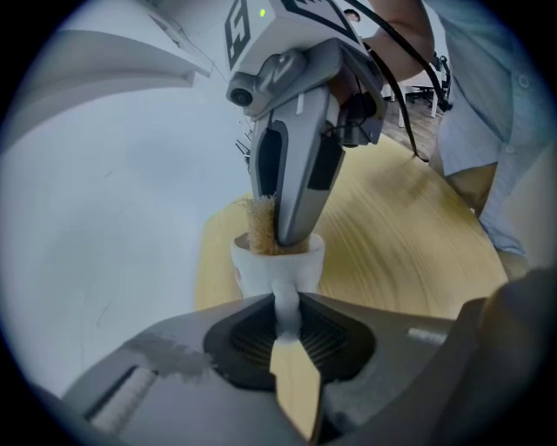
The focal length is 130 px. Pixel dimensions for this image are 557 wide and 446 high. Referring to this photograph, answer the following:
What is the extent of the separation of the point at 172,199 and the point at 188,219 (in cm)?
7.9

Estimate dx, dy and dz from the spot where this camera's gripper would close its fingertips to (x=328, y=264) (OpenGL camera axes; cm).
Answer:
(6.4, -0.6, -7.7)

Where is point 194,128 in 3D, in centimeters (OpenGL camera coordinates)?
(-48.0, 53.7, -55.8)

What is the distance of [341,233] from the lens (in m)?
0.201

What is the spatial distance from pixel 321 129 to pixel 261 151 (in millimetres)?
64

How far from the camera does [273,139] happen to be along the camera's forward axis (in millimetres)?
100

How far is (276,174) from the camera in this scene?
0.370 ft

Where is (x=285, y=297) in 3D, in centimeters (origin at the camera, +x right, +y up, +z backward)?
(0.4, -5.4, -9.0)

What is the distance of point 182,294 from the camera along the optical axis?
0.259m

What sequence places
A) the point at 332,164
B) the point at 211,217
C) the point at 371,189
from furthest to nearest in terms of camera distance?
1. the point at 211,217
2. the point at 371,189
3. the point at 332,164

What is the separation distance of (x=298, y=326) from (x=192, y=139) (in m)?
0.812

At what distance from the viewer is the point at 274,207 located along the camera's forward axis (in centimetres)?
9.3

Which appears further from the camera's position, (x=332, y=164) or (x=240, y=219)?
(x=240, y=219)

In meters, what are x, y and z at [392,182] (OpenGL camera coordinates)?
(0.206, 0.078, -0.193)

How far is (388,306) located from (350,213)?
0.150m

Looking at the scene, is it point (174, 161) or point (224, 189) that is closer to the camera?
point (174, 161)

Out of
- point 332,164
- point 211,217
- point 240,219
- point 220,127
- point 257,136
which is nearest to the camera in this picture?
point 332,164

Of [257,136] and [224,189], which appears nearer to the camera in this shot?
[257,136]

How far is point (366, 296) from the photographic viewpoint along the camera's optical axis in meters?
0.142

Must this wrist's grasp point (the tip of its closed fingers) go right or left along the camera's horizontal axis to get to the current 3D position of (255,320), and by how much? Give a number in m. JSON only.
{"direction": "left", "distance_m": 0.023}

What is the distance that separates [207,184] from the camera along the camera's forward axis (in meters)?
0.534

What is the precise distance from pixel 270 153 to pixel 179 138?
25.30 inches

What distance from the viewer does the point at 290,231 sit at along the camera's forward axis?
3.42 inches

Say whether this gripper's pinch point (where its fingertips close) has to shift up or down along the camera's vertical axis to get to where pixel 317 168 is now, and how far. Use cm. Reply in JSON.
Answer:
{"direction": "up", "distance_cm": 8.4}

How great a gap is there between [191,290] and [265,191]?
347 millimetres

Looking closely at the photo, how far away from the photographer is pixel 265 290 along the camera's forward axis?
0.361ft

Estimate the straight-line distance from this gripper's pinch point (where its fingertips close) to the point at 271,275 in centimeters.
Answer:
1.8
